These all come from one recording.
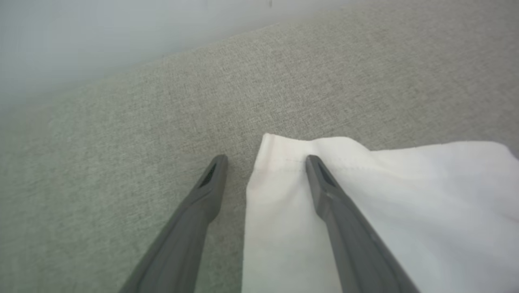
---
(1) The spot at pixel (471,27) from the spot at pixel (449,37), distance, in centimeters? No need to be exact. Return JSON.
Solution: {"result_cm": 3}
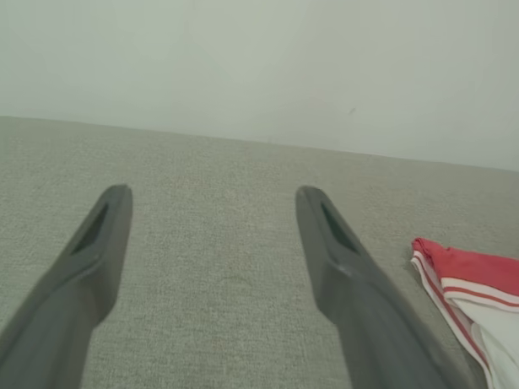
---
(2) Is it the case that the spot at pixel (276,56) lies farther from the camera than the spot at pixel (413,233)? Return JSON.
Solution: {"result": true}
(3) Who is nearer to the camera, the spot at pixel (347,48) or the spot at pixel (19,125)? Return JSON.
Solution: {"result": "spot at pixel (19,125)"}
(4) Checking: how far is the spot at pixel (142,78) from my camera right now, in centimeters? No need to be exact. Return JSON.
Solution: {"result_cm": 62}
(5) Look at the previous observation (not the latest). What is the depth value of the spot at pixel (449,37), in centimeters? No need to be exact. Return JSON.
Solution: {"result_cm": 15}
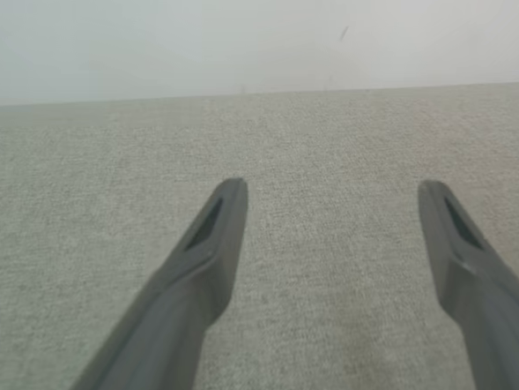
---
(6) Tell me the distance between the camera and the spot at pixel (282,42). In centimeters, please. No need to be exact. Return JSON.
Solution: {"result_cm": 51}
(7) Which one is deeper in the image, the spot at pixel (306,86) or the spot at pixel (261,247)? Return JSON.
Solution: {"result": "spot at pixel (306,86)"}
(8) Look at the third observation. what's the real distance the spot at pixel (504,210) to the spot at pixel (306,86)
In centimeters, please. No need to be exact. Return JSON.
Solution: {"result_cm": 38}
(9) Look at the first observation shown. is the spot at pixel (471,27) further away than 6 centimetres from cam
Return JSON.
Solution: {"result": true}
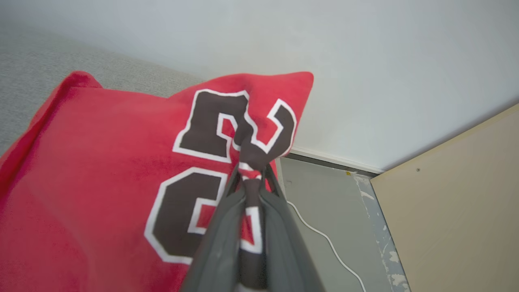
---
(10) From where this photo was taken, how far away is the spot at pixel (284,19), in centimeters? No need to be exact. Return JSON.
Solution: {"result_cm": 36}
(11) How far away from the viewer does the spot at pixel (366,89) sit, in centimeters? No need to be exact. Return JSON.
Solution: {"result_cm": 47}
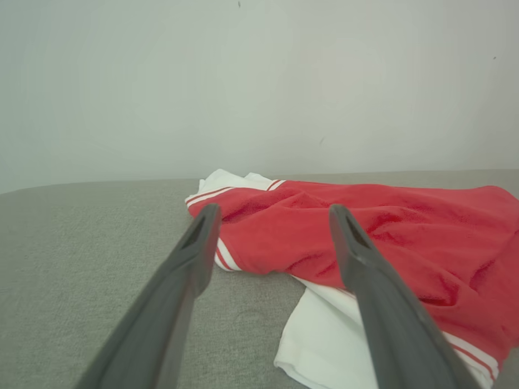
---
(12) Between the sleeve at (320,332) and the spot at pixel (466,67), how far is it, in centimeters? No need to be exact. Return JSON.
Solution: {"result_cm": 69}
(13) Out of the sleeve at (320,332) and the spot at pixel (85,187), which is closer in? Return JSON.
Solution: {"result": "sleeve at (320,332)"}
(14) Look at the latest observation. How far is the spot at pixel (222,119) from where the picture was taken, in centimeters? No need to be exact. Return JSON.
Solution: {"result_cm": 56}
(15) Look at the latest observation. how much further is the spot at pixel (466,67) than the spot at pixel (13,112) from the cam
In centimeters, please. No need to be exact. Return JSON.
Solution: {"result_cm": 9}
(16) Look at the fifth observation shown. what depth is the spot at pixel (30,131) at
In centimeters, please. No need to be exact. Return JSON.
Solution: {"result_cm": 51}
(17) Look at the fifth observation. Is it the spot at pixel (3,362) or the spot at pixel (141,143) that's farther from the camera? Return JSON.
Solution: {"result": "spot at pixel (141,143)"}
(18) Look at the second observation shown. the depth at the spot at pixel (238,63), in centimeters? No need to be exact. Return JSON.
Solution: {"result_cm": 63}
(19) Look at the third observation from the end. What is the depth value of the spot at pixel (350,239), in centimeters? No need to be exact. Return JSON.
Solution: {"result_cm": 18}
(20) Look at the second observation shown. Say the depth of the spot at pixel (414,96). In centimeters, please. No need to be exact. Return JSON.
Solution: {"result_cm": 69}
